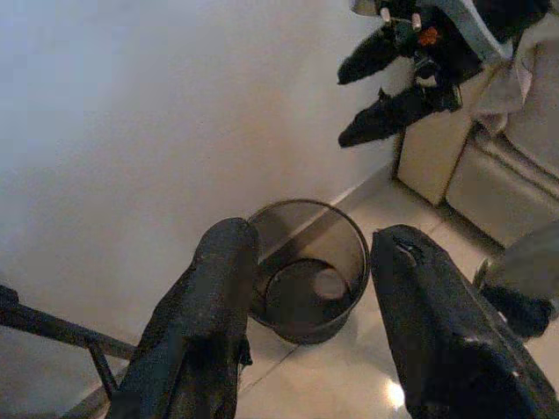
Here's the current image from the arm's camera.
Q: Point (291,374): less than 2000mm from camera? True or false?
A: true
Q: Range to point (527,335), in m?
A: About 0.43m from the camera.
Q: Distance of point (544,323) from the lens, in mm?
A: Close to 412mm.
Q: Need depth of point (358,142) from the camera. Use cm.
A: Roughly 27cm.
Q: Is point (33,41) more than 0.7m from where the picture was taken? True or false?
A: false
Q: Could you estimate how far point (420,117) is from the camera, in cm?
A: I'd estimate 24cm.
